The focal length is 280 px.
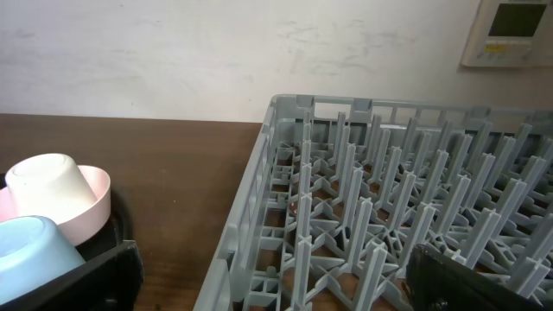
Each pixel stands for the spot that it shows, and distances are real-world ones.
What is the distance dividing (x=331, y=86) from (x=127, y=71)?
1.400 ft

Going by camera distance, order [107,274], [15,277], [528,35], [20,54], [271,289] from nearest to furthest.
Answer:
[107,274] < [15,277] < [271,289] < [528,35] < [20,54]

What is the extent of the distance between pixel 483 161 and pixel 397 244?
0.508 feet

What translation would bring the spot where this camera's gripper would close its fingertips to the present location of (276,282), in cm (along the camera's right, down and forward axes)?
(0.3, 8.3, 16.3)

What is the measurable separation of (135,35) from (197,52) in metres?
0.125

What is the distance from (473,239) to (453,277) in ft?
0.823

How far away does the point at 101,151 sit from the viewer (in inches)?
19.69

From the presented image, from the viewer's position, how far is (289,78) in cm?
57.4

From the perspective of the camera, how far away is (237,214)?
0.215m

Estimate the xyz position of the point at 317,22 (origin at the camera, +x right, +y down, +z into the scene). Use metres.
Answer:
(0.081, -0.247, 0.521)

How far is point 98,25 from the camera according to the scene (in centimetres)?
54.4

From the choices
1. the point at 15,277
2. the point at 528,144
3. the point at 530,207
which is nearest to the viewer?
the point at 15,277

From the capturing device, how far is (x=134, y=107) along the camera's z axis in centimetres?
62.2

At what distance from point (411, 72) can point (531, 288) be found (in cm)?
42.2

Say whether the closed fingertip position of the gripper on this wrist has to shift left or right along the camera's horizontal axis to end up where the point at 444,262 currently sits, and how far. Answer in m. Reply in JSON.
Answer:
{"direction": "right", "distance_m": 0.047}

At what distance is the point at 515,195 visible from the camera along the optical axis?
320 millimetres

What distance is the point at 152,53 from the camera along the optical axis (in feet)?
1.848

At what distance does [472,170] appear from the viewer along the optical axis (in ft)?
1.450

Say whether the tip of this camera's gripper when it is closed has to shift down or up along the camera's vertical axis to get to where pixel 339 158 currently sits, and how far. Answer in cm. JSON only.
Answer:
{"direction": "up", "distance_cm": 2.8}

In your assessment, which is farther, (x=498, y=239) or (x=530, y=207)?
(x=530, y=207)

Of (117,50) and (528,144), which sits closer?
(528,144)

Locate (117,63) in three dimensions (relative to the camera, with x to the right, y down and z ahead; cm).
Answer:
(-32.5, -18.8, 57.7)

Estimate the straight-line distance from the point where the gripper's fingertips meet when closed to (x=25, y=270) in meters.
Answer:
0.206

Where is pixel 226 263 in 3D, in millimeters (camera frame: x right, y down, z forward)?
(-31, 71, 182)

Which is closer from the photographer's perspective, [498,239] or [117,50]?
[498,239]

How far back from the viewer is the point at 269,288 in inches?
9.98

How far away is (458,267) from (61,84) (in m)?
0.760
